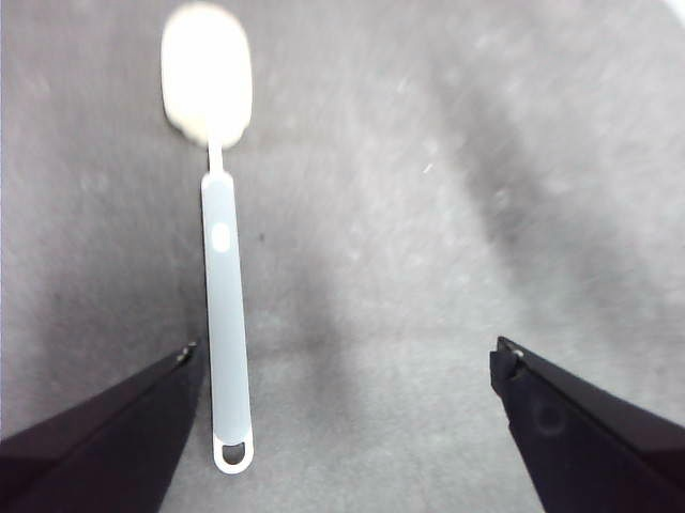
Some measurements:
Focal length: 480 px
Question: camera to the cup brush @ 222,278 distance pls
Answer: About 26 centimeters.

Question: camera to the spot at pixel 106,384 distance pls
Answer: About 23 centimeters.

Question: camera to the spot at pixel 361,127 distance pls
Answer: About 40 centimeters.

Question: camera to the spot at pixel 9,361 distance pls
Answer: About 22 centimeters.

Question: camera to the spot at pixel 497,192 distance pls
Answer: About 43 centimeters.

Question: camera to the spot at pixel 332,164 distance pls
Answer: About 36 centimeters.

